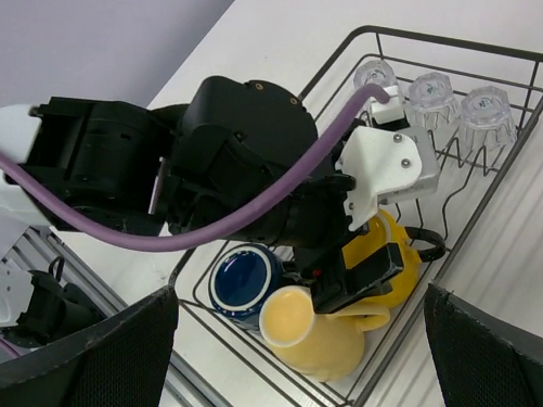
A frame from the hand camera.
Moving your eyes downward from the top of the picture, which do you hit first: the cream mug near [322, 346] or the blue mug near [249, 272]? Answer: the blue mug
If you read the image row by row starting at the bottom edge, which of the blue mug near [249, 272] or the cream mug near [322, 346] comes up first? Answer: the cream mug
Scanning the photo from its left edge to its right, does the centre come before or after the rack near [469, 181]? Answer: before
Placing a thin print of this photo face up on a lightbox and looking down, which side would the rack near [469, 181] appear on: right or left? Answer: right
